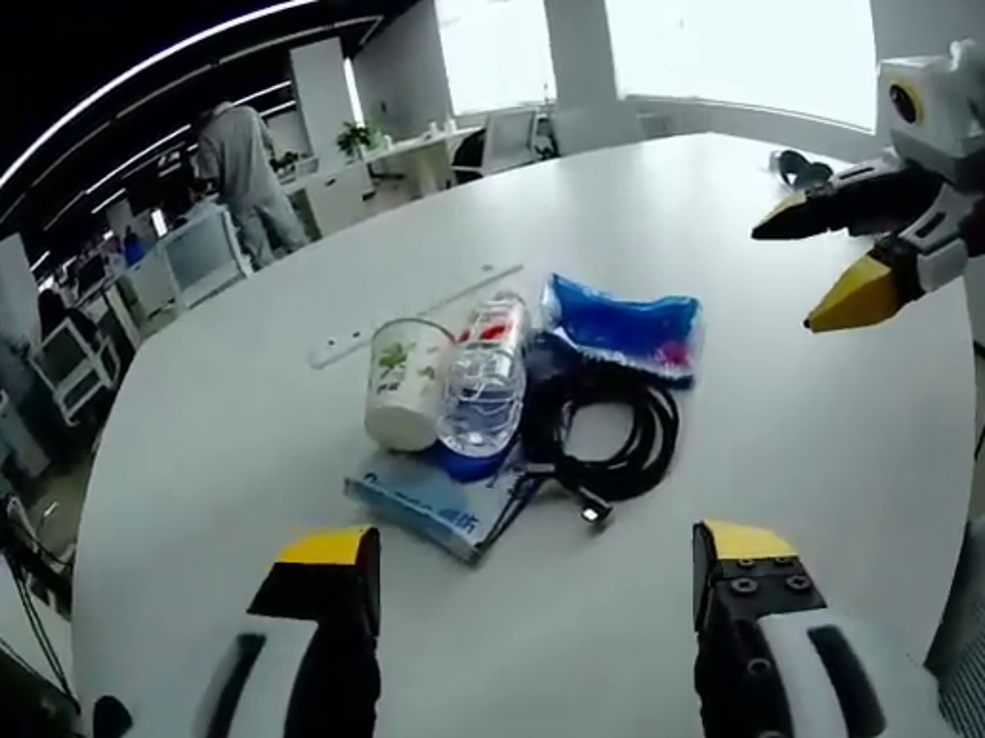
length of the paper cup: 9.8cm
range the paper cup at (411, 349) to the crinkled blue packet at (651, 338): 19.3cm
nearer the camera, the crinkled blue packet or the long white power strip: The crinkled blue packet
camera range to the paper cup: 28.4cm
